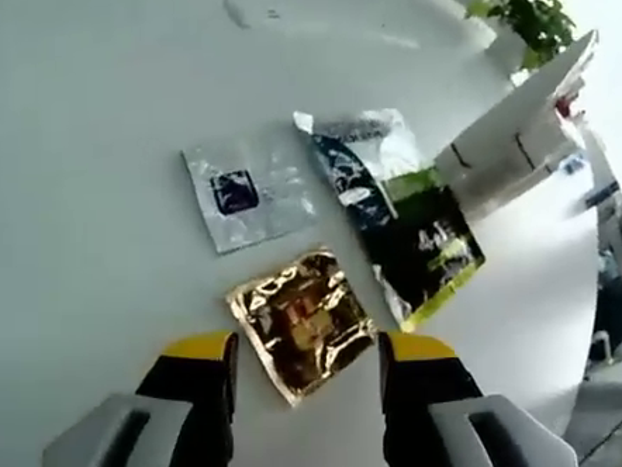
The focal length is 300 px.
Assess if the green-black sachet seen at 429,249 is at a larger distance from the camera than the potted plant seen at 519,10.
Nope.

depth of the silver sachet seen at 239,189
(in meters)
0.153m.

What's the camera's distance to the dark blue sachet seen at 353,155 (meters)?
0.195m.

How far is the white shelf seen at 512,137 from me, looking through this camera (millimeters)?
163mm.

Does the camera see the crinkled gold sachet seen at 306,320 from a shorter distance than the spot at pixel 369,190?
Yep.

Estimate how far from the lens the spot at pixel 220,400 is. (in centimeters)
7.4cm.

